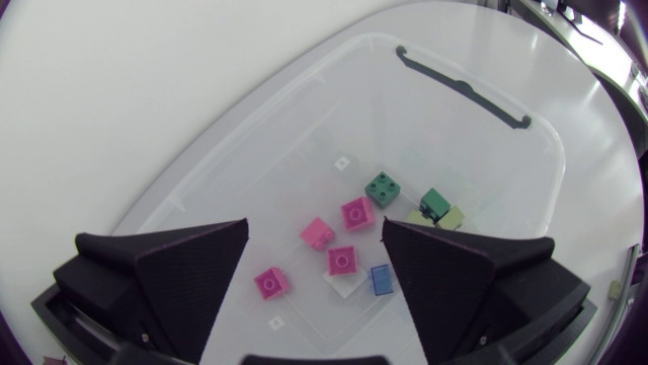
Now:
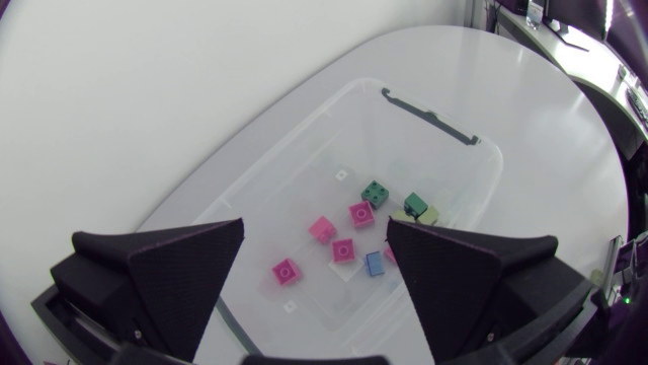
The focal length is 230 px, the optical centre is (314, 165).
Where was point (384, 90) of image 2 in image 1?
[399, 49]
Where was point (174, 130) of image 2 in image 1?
[150, 113]
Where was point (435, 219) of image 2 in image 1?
[459, 223]
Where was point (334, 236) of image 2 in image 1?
[332, 242]
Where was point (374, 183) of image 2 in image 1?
[382, 175]
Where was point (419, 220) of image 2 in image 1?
[439, 224]
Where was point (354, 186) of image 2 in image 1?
[357, 178]
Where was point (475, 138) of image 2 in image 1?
[527, 119]
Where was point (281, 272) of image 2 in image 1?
[265, 283]
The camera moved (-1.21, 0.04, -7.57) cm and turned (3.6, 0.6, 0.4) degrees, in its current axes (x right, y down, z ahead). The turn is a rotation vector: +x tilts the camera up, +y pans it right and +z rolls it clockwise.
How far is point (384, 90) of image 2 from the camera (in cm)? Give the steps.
In image 1: (399, 49)
Lens distortion: too large to triangulate
Depth ~ 24.4 cm
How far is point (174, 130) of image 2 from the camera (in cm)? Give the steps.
In image 1: (150, 113)
Lens distortion: too large to triangulate
Depth ~ 41.6 cm
